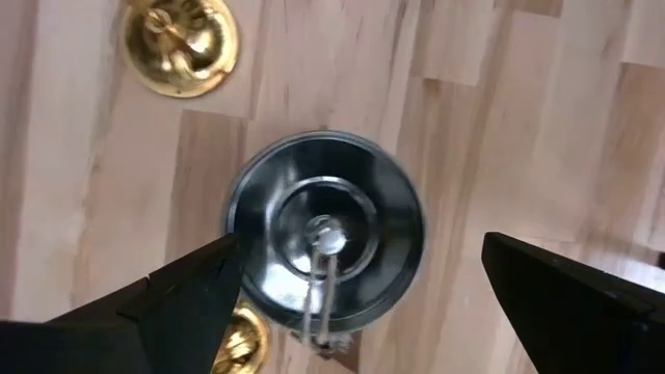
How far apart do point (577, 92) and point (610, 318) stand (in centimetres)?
20.0

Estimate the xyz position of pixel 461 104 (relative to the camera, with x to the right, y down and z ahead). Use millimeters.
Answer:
(77, -52, 211)

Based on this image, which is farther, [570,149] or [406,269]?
[570,149]

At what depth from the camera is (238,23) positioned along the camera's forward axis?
0.658 ft

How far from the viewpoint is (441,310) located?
0.734 ft

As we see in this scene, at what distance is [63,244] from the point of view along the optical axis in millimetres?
205

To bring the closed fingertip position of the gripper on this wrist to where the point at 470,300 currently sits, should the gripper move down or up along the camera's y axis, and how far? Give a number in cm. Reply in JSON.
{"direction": "down", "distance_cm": 5.7}

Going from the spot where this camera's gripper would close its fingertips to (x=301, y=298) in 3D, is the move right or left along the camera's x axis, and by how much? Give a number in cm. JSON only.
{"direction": "left", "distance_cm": 2.5}

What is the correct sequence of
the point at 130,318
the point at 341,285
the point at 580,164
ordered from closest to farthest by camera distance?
the point at 130,318 < the point at 341,285 < the point at 580,164

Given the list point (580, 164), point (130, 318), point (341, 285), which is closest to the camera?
point (130, 318)

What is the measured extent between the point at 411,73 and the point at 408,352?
0.601ft

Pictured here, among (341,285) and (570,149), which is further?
(570,149)

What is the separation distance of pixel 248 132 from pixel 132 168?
7.4 centimetres

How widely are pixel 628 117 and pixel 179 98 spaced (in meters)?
0.285

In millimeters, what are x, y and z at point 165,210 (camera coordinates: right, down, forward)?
(-108, 14, 208)

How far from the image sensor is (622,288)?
0.224 feet

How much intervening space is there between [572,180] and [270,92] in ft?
0.663

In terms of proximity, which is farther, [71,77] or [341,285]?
[71,77]

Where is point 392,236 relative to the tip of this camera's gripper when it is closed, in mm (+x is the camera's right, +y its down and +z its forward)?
(10, 0, 20)

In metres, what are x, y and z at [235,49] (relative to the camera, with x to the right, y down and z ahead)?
(-0.062, -0.082, 0.199)

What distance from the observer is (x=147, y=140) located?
0.203 metres

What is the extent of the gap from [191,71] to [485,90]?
17.9cm

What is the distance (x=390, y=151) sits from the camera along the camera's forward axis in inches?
8.33

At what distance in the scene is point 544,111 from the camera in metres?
0.213

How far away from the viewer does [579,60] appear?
0.695 ft

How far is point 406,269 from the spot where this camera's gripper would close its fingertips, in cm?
3.0

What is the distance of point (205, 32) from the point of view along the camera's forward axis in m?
0.191
